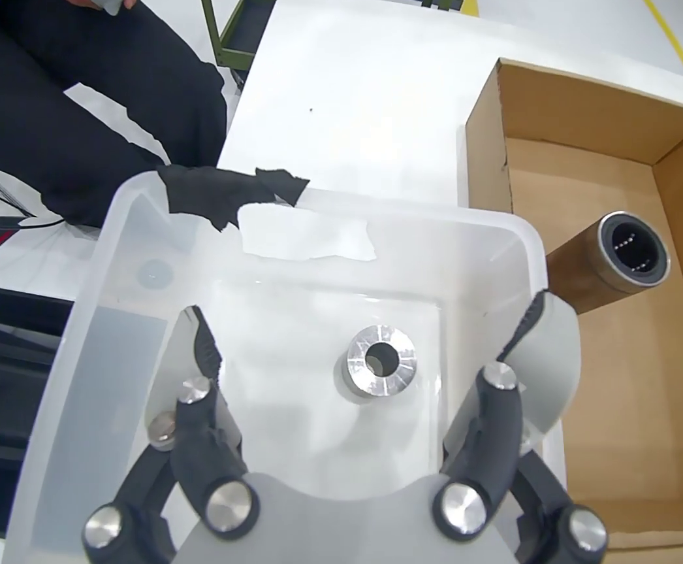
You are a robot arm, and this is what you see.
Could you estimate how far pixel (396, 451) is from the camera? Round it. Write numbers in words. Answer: Nineteen centimetres
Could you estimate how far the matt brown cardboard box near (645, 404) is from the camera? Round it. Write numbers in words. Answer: Twenty centimetres
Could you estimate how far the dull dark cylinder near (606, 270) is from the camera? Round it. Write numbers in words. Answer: Seventeen centimetres
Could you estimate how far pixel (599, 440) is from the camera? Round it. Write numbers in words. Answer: Nineteen centimetres
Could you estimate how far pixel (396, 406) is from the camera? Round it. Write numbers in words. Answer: Twenty centimetres
